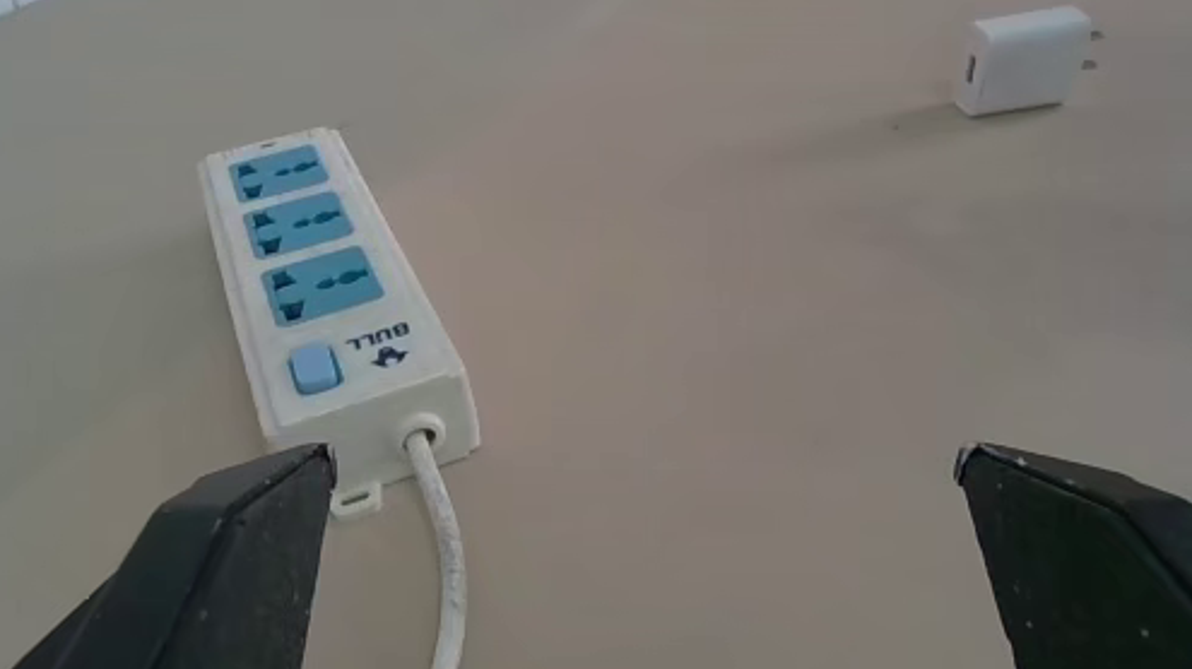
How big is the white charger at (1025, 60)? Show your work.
True size ≈ 5.2 cm
Edge pixels: (960, 70), (1084, 52)
Apparent size = √((1084 - 960)² + (70 - 52)²) = 125 px
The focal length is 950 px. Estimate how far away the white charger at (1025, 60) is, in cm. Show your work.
Depth = focal length · true size / apparent size = 950 · 5.2 / 125 = 39.5 cm
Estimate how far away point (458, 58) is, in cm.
50.7
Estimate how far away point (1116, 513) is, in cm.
7.5
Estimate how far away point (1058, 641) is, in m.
0.084
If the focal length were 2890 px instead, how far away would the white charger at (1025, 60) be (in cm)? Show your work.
Depth = focal length · true size / apparent size = 2890 · 5.2 / 125 = 120.2 cm
